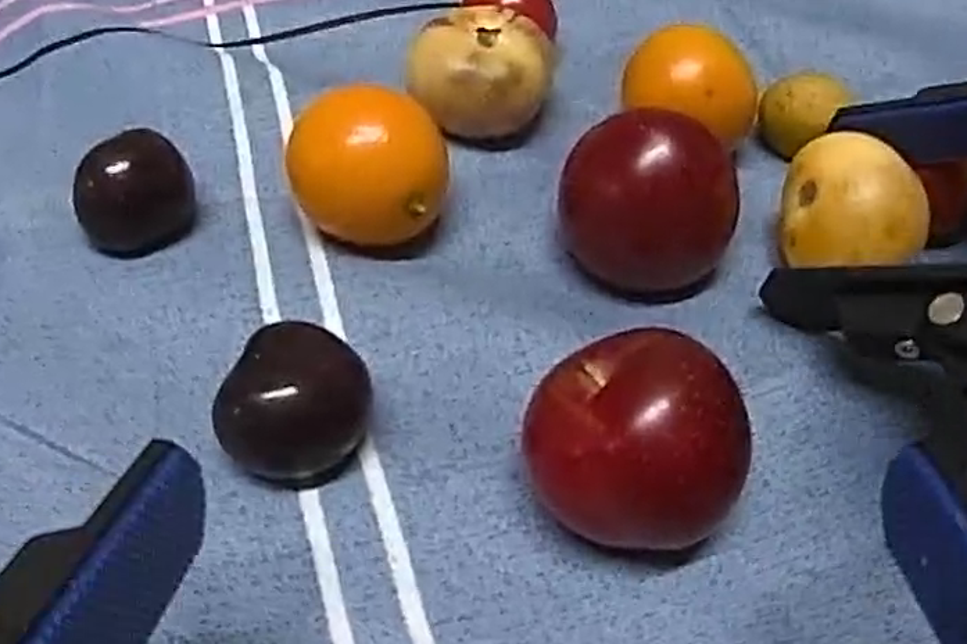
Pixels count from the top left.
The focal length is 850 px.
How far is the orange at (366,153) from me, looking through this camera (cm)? About 18.5 cm.
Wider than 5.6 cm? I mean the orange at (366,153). No.
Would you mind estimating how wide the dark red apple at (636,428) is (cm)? About 3.8 cm.
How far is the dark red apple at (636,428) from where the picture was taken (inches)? About 5.1 in.
